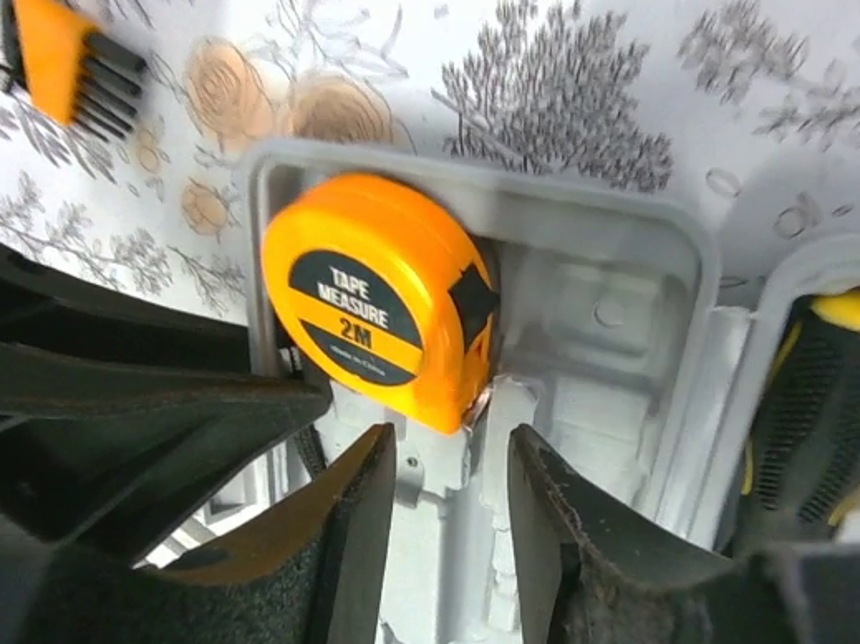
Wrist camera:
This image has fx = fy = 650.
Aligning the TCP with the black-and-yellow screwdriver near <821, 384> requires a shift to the right.
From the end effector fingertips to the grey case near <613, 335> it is 0.05 metres.
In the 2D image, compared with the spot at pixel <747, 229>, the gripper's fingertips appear lower.
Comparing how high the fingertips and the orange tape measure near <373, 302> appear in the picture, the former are lower.
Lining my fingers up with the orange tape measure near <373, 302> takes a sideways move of 0.02 metres to the left.
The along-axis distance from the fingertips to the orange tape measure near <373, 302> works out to 0.02 metres.
